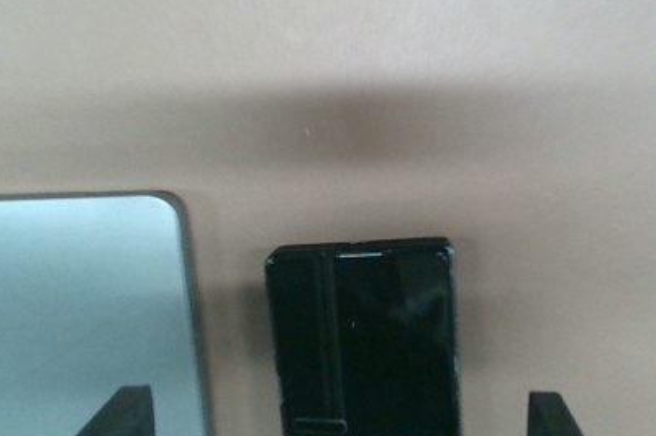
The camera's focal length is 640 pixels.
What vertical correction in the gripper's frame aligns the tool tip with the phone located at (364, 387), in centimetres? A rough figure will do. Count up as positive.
-3

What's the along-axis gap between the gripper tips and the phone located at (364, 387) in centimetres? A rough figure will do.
8

